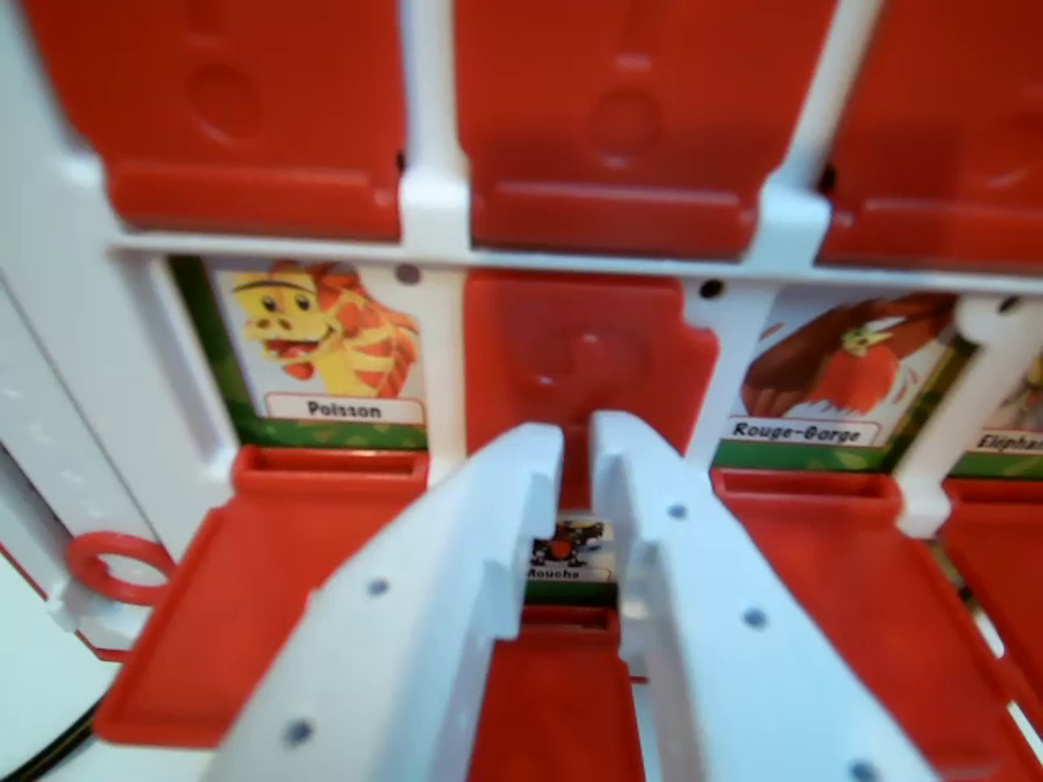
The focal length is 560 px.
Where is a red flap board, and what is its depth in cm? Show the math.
Pixel: (233, 114)
Edges: (69, 119), (403, 119)
Size in the image = 403 - 69 = 334 px
True size ≈ 2.7 cm
Distance = focal length * true size / size in the image = 560 * 2.7 / 334 = 4.5 cm
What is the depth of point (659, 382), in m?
0.063
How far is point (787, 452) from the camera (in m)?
0.079
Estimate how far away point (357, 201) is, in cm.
4.8
